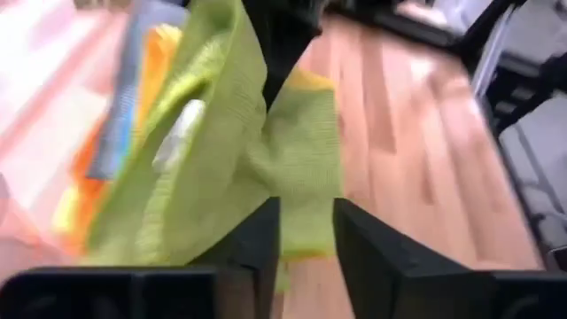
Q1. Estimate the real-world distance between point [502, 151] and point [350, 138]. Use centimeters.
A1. 27 cm.

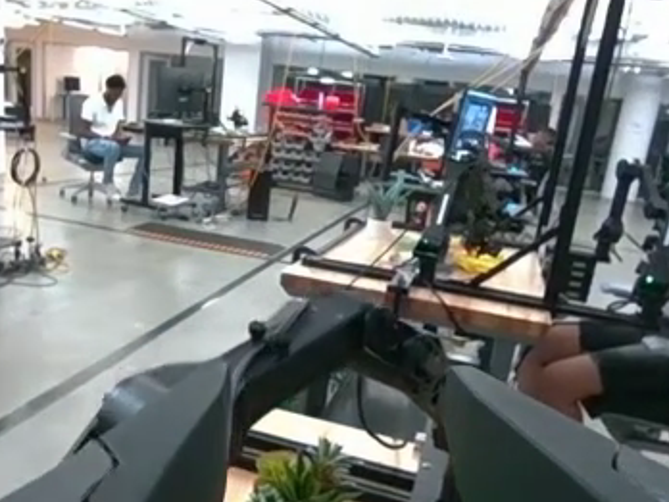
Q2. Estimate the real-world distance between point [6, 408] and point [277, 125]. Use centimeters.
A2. 390 cm.

